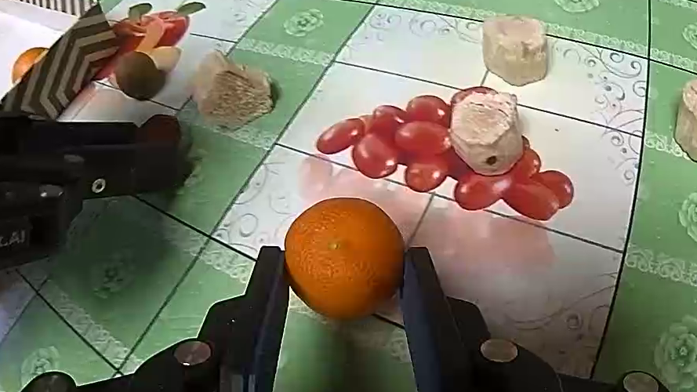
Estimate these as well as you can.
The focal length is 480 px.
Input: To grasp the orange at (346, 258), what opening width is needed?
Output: Side to side, the width of the orange at (346, 258) is about 2.8 cm.
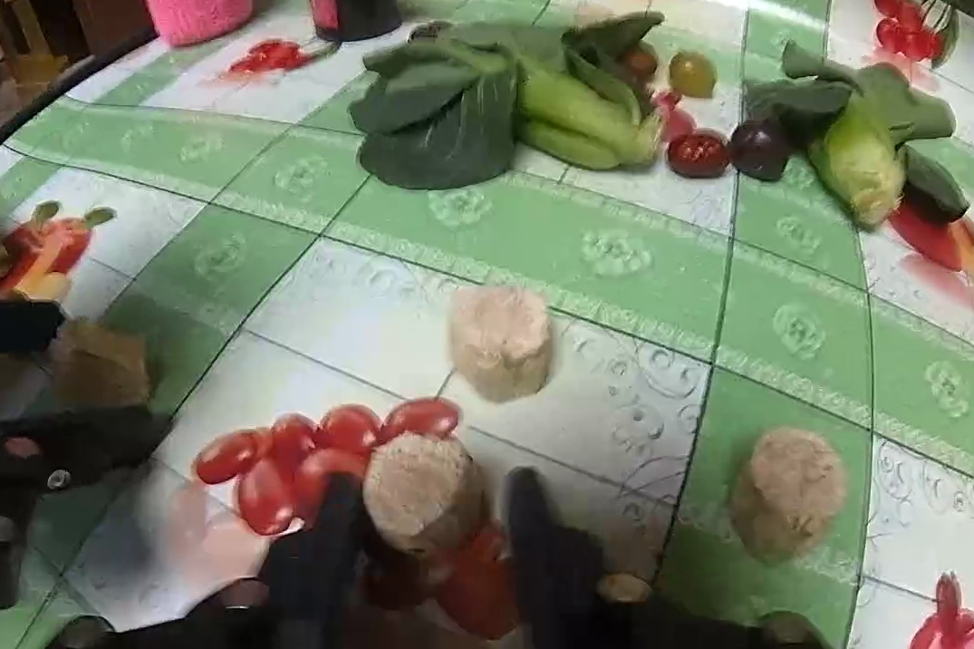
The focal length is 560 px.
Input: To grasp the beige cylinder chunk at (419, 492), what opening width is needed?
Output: Side to side, the width of the beige cylinder chunk at (419, 492) is about 2.8 cm.
